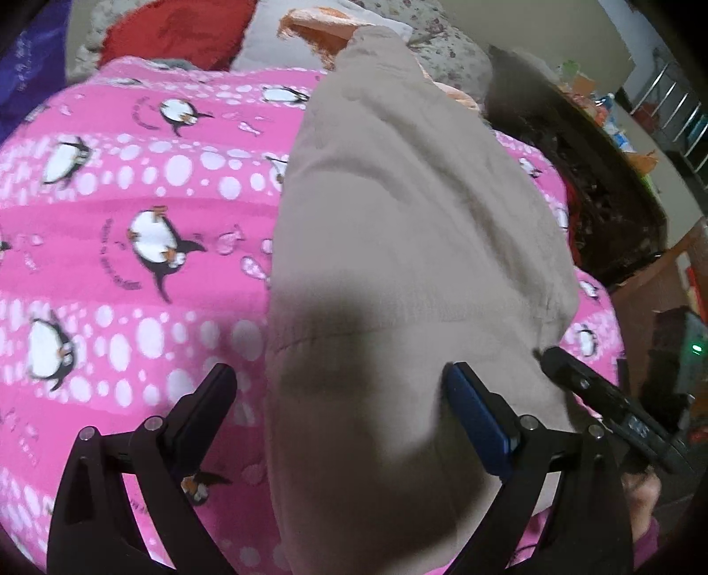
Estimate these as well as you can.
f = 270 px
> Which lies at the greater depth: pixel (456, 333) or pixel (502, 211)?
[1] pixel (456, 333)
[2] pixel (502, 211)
2
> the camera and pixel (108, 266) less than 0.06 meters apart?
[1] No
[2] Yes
1
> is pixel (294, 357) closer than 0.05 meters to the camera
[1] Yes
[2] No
2
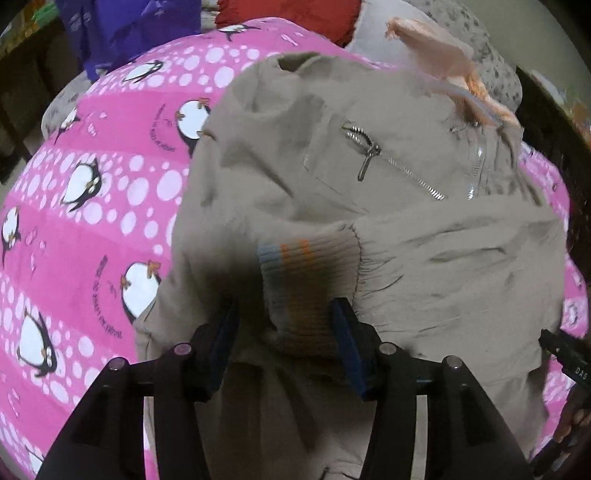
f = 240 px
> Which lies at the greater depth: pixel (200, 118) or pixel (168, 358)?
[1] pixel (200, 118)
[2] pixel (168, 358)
1
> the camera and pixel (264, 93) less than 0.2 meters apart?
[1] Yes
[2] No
1
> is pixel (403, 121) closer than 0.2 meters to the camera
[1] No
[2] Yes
2
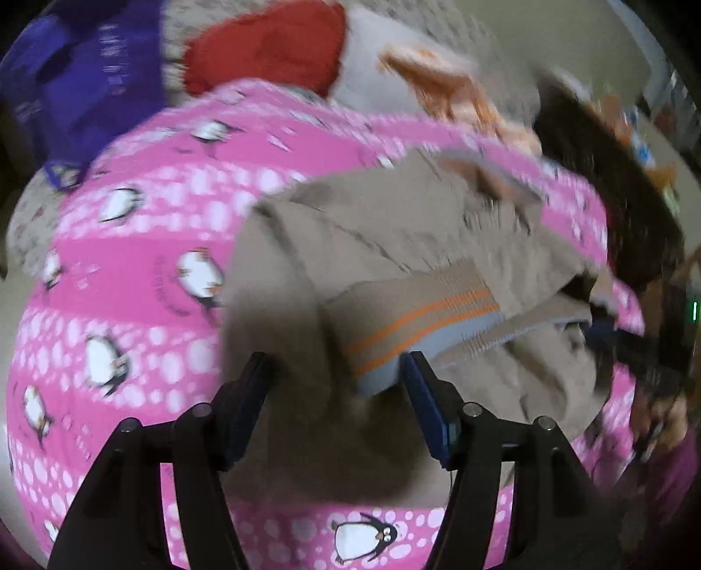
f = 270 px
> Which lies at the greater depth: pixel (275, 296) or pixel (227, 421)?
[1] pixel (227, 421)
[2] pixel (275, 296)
2
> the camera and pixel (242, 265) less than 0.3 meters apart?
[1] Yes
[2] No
1
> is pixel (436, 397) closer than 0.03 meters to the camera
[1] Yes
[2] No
2
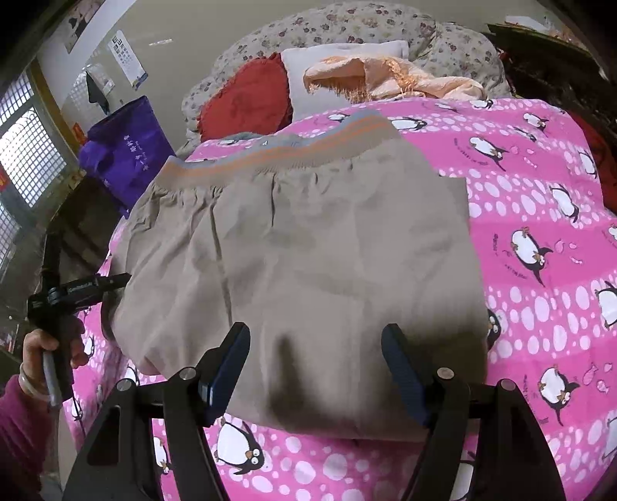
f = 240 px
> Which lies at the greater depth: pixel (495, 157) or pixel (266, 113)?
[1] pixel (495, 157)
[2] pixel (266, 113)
2
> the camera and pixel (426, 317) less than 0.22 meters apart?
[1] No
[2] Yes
2
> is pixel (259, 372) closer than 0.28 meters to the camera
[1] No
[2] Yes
2
